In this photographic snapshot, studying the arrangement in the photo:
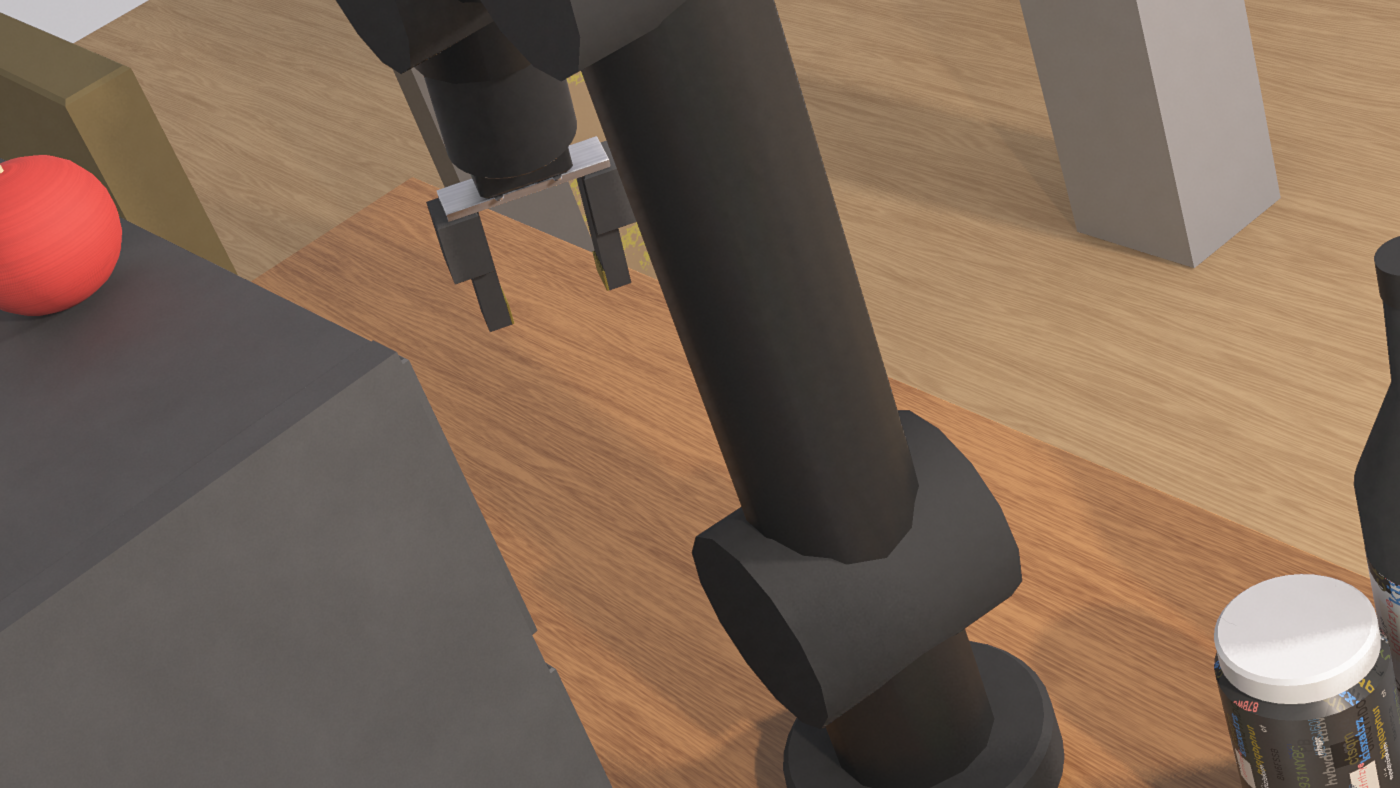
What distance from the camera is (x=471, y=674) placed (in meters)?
0.759

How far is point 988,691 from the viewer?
1.110 metres

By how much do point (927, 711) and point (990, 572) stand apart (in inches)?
3.24

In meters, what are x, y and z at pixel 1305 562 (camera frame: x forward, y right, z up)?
(1.164, 0.332, -0.092)

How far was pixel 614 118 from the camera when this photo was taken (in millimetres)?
859

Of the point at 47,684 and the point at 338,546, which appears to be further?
the point at 338,546

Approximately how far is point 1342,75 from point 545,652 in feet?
7.255

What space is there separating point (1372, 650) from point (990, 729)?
23.5 cm

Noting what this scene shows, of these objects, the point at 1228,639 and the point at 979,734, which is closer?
the point at 1228,639

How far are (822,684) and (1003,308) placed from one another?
200.4cm

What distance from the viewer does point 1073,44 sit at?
2.789 meters

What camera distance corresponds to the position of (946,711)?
1.048 meters

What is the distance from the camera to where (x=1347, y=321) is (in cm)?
267.6

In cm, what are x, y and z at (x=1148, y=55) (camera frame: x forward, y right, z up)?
(268.6, 56.7, 42.8)

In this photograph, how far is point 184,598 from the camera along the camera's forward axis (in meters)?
0.677

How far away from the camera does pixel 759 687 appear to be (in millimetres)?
1220

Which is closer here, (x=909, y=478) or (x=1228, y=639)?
(x=1228, y=639)

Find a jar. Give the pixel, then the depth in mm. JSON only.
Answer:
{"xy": [1308, 686], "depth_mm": 899}
